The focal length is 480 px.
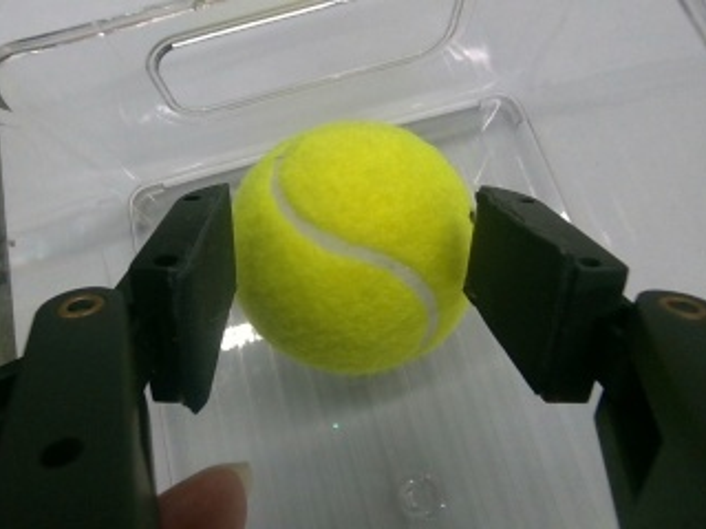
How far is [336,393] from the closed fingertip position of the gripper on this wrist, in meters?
0.067

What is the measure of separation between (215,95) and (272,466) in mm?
141

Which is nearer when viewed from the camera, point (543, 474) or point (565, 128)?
point (543, 474)

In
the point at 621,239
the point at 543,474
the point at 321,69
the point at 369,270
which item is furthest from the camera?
the point at 321,69

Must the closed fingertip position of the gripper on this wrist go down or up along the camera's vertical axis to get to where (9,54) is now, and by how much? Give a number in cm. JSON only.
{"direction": "up", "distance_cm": 4.5}

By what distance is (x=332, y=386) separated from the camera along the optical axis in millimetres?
157

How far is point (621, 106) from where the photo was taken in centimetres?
18.5

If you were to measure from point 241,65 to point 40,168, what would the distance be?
0.090 m

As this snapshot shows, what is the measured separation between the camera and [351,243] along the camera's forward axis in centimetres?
10.5

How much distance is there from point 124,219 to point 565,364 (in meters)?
0.157

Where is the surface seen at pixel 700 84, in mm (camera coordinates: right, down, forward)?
(130, -68, 188)

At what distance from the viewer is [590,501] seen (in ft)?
0.483

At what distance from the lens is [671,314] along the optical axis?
7.4 cm

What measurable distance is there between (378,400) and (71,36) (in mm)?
132

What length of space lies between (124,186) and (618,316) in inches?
6.65

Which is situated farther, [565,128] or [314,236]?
[565,128]

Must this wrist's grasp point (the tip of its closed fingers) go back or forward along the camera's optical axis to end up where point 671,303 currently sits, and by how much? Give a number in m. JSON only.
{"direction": "back", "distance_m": 0.031}

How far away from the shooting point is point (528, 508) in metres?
0.146

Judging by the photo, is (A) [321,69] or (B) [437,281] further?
(A) [321,69]

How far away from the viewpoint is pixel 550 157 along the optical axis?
17.9 centimetres

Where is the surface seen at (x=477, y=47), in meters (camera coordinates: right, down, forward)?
(0.049, -0.087, 0.194)

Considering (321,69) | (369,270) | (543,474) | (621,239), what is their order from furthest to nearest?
(321,69)
(621,239)
(543,474)
(369,270)

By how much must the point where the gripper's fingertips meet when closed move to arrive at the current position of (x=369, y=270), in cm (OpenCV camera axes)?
(0.6, 0.6, -0.2)

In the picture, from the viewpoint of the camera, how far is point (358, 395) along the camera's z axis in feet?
0.510

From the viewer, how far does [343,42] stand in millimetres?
194

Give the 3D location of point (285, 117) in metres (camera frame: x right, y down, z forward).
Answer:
(-0.027, -0.057, 0.185)

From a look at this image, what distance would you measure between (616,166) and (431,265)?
0.111 m
